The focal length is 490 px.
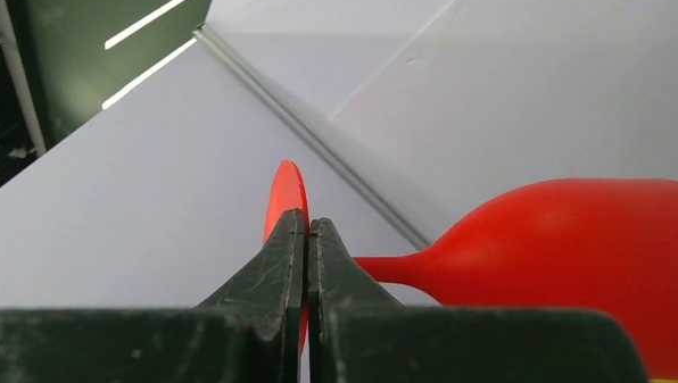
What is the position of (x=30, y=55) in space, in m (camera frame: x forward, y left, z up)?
(2.182, 1.441, 0.635)

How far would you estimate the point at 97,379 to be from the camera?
31 mm

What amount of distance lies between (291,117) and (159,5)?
192.5cm

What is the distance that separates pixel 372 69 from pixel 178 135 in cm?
41.0

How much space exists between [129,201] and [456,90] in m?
0.61

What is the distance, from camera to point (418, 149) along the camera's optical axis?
0.93 meters

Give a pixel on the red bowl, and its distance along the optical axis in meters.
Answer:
(618,268), 0.169 meters

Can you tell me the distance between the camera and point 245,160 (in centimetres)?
101.6

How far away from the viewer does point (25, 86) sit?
240.6cm

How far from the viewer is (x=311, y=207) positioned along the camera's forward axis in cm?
105.6

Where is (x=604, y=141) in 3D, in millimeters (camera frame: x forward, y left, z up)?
(700, -372, 71)

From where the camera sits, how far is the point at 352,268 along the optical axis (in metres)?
0.10

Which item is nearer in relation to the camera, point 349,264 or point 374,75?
point 349,264

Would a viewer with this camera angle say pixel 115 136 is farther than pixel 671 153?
Yes

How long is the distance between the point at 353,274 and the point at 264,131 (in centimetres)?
98.4

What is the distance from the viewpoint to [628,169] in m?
0.71

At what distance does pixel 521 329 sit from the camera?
3.4 cm

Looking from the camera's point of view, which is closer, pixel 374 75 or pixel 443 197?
pixel 374 75
